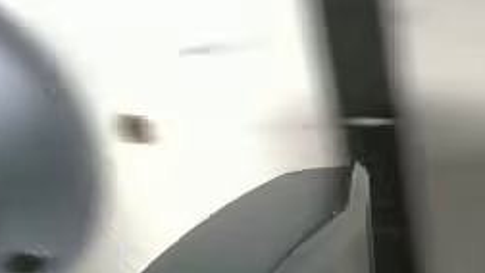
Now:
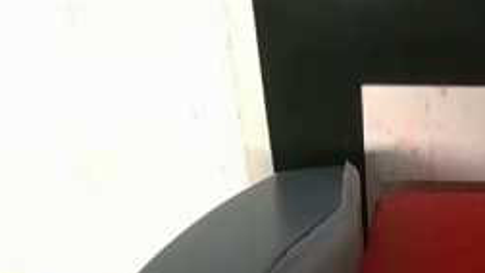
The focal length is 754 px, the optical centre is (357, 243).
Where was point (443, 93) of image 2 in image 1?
out of view
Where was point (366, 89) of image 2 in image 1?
out of view
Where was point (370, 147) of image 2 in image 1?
out of view
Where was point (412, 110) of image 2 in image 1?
out of view
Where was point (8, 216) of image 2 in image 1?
out of view
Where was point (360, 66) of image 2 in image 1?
out of view
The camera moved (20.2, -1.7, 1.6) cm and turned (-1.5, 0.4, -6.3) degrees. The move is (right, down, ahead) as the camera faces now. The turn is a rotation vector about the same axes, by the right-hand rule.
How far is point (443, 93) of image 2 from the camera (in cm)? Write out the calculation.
Match in image 1: out of view, so can't triangulate
Depth ~ 13.3 cm
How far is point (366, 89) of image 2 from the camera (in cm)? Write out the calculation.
Match in image 1: out of view, so can't triangulate
Depth ~ 13.5 cm
